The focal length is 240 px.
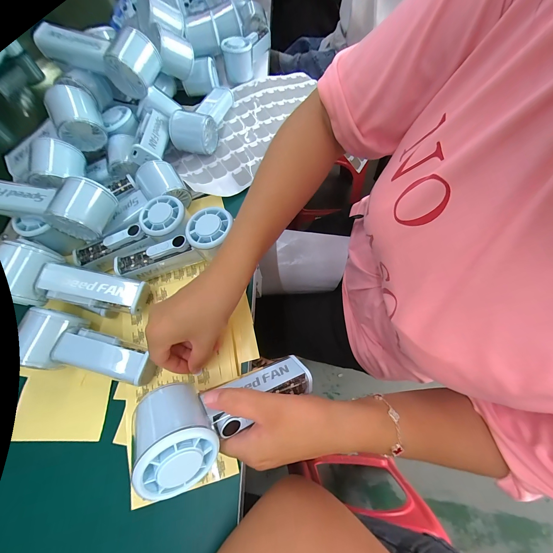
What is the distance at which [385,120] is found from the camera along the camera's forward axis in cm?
23.1

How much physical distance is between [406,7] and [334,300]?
0.429 meters

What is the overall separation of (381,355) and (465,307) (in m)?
0.270

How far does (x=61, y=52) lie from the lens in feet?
1.104

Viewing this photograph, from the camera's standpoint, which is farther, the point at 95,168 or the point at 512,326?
the point at 95,168

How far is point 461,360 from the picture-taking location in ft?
0.635

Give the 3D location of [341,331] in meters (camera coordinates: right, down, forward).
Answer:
(0.138, 0.116, 0.517)

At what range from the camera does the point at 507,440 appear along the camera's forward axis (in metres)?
0.221

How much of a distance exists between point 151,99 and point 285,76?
11.16 inches

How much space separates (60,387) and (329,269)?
17.28 inches

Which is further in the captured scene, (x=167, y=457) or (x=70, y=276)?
(x=70, y=276)

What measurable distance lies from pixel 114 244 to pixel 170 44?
35.8cm

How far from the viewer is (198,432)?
173 mm

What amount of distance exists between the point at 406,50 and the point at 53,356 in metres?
0.432

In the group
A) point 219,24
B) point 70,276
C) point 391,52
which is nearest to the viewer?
point 391,52

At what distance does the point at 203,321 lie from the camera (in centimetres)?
22.2

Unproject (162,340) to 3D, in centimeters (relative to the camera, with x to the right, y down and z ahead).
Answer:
(-10.3, 5.8, 22.1)

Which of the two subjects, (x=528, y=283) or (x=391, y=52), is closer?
(x=528, y=283)

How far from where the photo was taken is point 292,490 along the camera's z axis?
0.222 meters

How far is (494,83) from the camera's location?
0.152 m

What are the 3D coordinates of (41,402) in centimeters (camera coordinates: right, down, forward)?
(-26.7, 14.4, 27.7)

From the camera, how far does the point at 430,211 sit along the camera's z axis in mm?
199

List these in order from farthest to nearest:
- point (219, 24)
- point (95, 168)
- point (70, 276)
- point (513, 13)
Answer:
point (219, 24) > point (95, 168) > point (70, 276) > point (513, 13)
